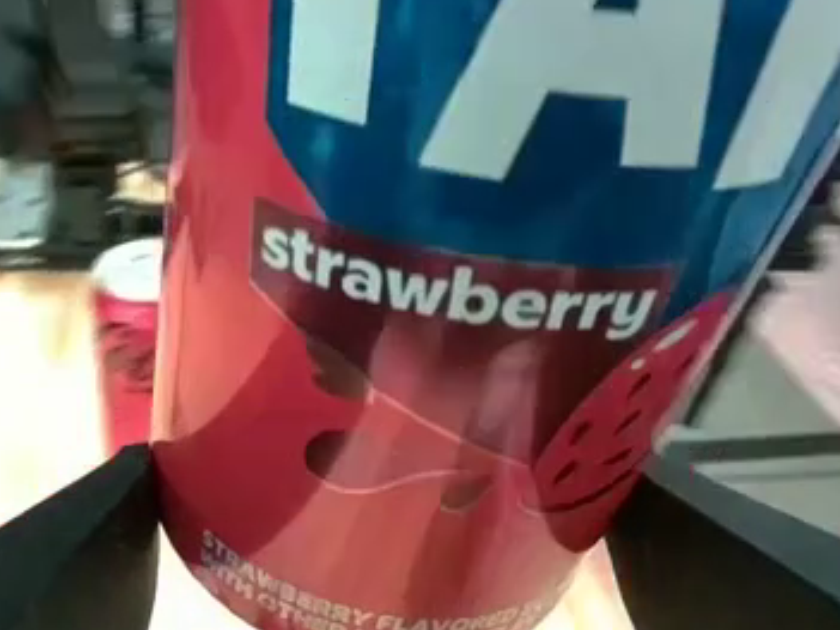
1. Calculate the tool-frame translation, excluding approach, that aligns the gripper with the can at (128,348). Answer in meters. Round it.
left: 0.10 meters and down: 0.07 meters
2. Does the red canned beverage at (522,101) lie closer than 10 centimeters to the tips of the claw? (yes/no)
yes
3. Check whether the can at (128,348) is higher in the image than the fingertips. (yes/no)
yes
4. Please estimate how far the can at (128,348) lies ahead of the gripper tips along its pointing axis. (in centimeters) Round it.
roughly 25 centimeters
